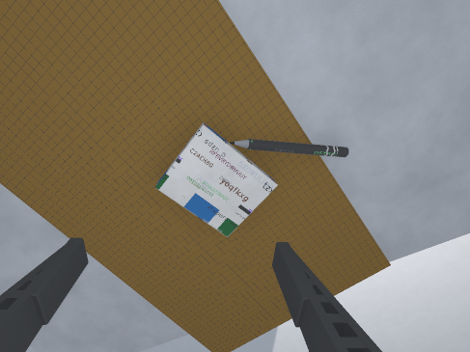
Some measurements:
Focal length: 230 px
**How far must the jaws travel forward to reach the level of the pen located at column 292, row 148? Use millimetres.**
123 millimetres

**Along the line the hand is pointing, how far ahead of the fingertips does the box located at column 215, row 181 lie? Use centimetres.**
11.2 centimetres

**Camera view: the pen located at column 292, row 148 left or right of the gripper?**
right

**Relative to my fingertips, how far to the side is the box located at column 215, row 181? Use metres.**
0.024 metres right

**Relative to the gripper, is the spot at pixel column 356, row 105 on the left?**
nope

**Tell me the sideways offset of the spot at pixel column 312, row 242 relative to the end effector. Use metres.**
0.145 metres right

